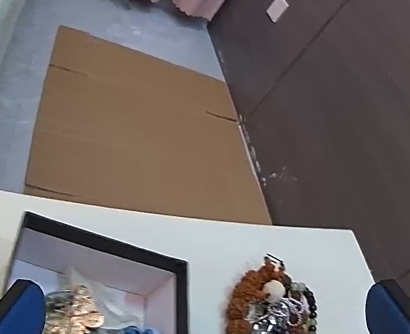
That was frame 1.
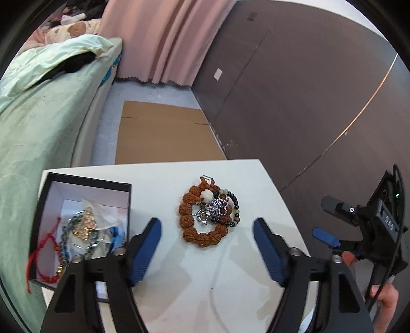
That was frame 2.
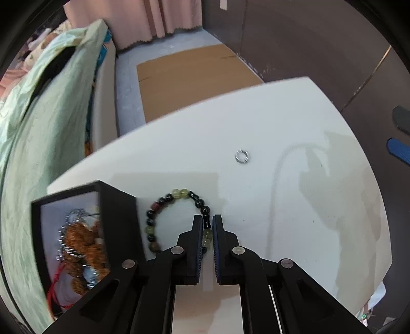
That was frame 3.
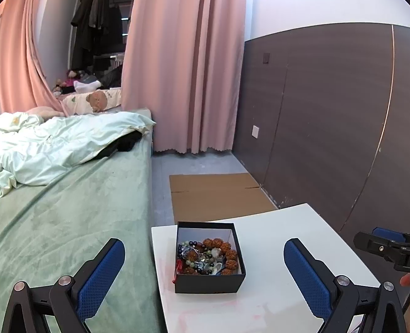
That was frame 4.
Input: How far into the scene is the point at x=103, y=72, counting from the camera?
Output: 2.329 meters
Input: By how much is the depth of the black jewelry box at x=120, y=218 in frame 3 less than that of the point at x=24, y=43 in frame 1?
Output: 0.928 meters
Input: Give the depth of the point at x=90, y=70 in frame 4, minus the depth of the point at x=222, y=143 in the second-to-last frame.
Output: 2.009 meters
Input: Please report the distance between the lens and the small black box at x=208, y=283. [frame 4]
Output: 0.239 meters
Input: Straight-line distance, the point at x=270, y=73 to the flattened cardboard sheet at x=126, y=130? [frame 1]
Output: 0.540 meters
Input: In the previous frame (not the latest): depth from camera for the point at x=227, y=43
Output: 0.827 meters
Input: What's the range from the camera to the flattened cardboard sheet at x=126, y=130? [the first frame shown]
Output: 1.030 meters
